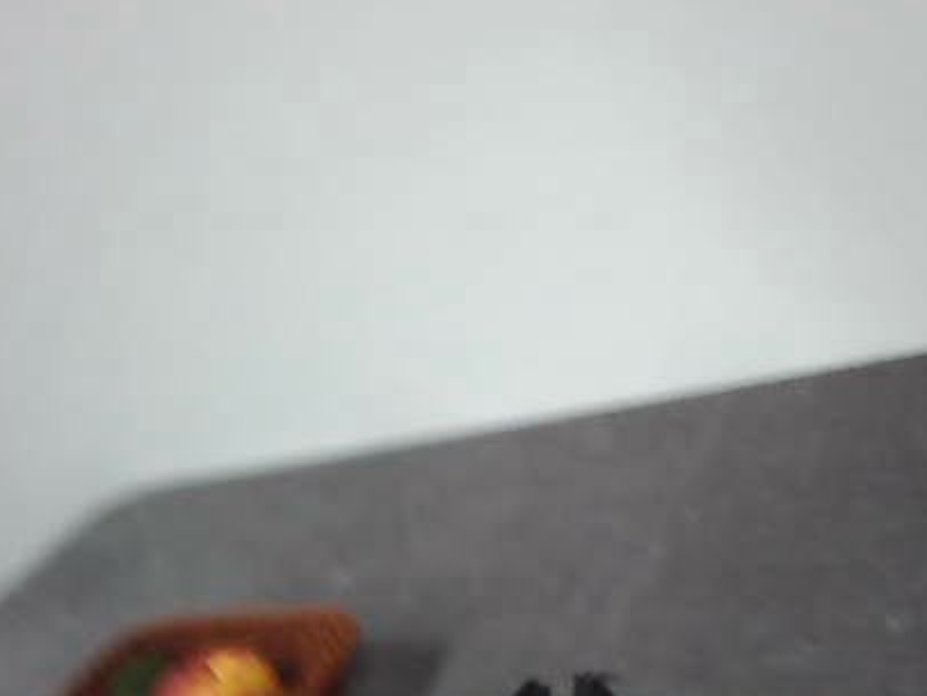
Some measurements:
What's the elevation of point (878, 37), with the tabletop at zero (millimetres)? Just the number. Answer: 211
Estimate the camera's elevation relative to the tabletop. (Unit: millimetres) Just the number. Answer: 348
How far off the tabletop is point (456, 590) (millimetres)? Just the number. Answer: 0
